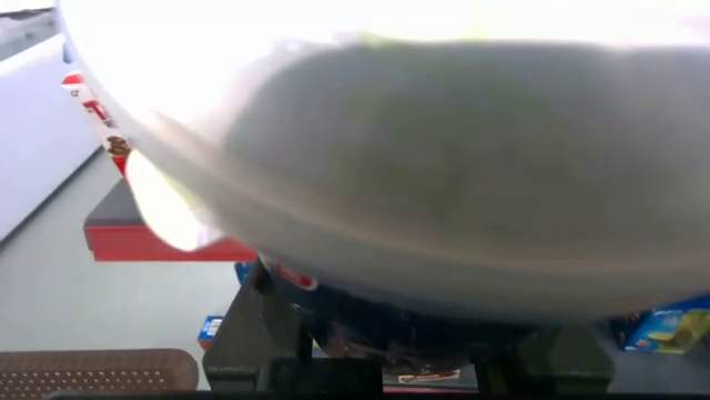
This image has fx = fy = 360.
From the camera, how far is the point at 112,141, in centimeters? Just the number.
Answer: 37.7
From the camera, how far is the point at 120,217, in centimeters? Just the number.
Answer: 38.4
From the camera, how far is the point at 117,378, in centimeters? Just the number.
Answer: 32.4
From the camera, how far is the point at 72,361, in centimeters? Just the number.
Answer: 31.9
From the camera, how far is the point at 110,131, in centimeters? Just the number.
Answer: 36.7
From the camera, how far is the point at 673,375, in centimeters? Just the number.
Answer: 62.7
